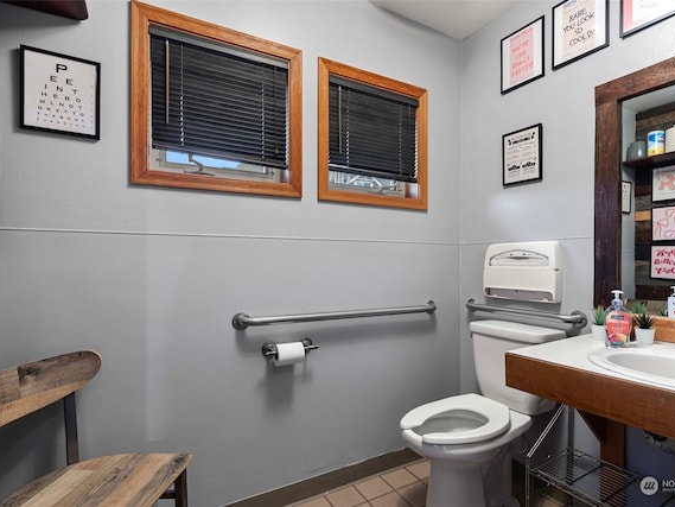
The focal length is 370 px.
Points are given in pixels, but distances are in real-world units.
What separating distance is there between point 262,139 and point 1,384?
1256 millimetres

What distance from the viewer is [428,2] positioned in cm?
189

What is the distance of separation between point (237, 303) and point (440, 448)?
98cm

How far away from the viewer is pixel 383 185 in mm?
2096

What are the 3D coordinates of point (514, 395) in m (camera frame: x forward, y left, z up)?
(1.62, -0.78, -0.63)

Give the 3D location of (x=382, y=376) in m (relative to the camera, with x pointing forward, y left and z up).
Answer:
(1.96, -0.24, -0.65)

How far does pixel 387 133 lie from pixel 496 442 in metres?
1.54

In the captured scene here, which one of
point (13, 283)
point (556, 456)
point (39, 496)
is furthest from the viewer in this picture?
point (556, 456)

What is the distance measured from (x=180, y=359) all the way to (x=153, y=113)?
98 cm

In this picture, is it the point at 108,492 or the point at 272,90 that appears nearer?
the point at 108,492

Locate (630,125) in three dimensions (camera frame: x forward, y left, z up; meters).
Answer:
(1.48, -1.19, 0.52)

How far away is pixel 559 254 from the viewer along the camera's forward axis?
1668 millimetres

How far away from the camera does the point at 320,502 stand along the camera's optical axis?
172cm

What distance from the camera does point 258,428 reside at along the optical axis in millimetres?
1648

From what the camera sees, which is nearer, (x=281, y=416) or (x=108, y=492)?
(x=108, y=492)

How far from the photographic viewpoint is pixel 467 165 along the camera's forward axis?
217cm

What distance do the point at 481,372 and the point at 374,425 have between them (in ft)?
2.01

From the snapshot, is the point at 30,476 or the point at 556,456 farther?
the point at 556,456

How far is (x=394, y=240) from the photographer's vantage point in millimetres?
1995

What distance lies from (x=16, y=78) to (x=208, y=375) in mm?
1244

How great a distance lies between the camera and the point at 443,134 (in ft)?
7.09

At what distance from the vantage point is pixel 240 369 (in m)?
1.61

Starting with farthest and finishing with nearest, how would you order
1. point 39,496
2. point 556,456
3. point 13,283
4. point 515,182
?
1. point 515,182
2. point 556,456
3. point 13,283
4. point 39,496
